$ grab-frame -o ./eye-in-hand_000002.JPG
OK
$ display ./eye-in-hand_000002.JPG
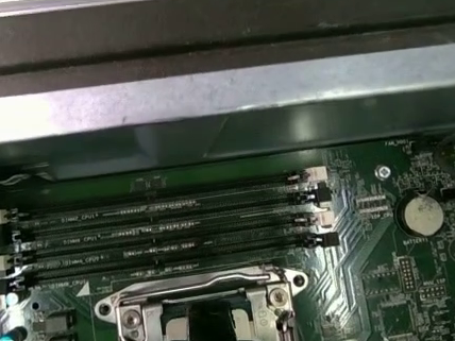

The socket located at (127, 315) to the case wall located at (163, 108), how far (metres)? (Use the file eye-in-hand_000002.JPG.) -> 0.158
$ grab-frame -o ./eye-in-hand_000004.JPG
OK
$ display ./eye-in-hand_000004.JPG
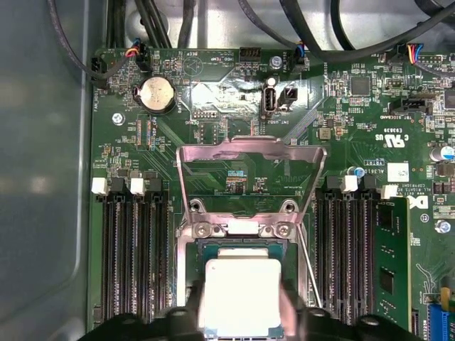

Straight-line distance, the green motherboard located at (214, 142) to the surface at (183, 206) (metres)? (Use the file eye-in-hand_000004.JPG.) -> 0.042
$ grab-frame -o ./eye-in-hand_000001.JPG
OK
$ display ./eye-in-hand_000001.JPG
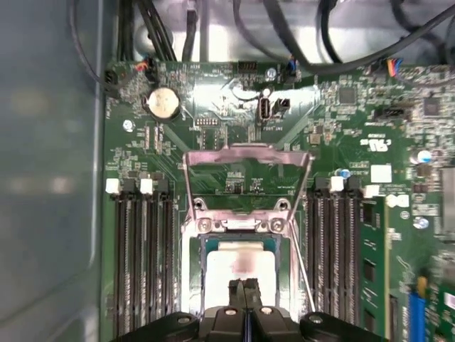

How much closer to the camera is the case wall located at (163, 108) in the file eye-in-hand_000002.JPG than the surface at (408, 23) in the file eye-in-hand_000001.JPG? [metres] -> 0.120
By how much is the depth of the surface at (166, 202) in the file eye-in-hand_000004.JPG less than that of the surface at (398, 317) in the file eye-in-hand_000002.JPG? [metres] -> 0.052
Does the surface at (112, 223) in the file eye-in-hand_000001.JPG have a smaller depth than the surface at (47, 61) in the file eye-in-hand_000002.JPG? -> No
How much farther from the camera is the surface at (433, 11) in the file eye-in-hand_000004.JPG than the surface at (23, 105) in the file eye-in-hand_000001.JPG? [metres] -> 0.048
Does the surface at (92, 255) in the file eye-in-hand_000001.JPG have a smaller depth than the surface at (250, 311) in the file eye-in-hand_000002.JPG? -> Yes
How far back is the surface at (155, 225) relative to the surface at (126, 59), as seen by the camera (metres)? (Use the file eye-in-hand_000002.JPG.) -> 0.143
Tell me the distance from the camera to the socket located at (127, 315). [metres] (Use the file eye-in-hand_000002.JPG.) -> 0.194
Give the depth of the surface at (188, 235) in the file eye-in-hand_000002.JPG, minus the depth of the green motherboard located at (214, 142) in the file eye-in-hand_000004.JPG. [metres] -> 0.035
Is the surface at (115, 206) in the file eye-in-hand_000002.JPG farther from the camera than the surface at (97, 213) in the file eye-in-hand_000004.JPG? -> Yes
